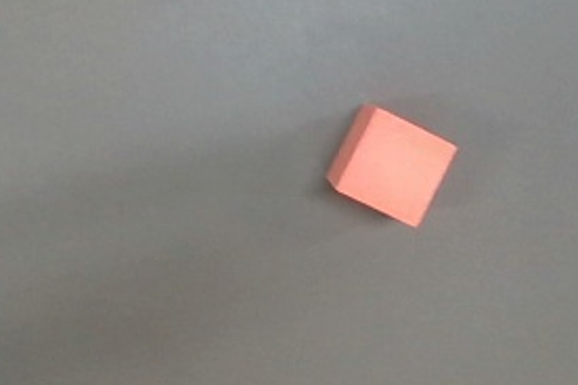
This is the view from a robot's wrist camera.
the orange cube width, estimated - 6.8 centimeters
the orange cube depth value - 53.8 centimeters
